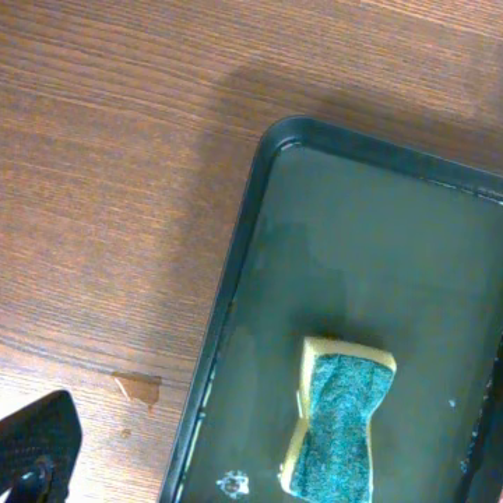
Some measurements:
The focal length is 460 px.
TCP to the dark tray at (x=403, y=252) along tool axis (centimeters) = 19.1
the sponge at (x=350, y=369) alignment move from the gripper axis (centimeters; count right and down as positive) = [2.6, 10.6]
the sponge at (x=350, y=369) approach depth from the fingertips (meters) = 0.137
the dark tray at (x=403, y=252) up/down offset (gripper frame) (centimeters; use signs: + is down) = 5.6
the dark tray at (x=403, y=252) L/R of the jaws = right
